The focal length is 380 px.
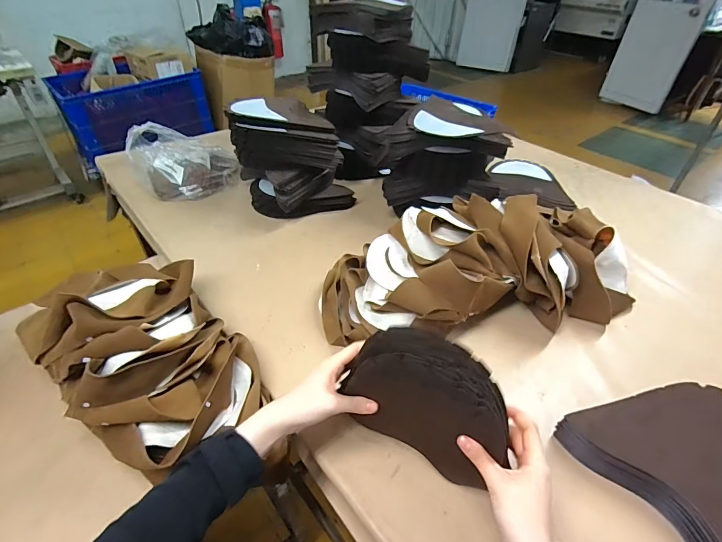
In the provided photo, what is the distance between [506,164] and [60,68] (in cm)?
219.0

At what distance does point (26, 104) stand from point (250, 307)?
182.6 cm

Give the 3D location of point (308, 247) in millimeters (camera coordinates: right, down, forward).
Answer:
(-115, -52, 829)

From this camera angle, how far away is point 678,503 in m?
0.43

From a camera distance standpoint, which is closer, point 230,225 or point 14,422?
point 14,422

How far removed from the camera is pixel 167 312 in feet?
1.89

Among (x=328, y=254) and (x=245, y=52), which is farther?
(x=245, y=52)

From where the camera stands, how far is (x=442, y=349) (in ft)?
1.25

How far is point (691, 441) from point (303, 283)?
61.6 centimetres

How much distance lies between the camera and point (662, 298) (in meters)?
0.72

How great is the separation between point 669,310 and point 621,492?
397 millimetres

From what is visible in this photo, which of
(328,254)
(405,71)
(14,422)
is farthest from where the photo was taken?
(405,71)

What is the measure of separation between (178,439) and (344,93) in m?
0.83

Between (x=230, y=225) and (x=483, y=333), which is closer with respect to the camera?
(x=483, y=333)

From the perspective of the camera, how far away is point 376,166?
1.01 metres

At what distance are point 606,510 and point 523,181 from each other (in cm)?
77.7

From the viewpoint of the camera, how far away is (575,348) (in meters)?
0.65

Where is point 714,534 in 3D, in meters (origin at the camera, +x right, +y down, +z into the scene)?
(0.368, 0.274, 0.397)

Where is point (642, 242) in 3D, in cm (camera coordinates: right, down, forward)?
(64.8, -6.6, 87.9)

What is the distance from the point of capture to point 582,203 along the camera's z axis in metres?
0.99

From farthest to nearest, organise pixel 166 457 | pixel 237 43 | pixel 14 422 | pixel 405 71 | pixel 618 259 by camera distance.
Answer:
pixel 237 43
pixel 405 71
pixel 618 259
pixel 14 422
pixel 166 457

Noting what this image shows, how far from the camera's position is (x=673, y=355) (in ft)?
2.07

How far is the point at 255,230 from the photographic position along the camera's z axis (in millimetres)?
854
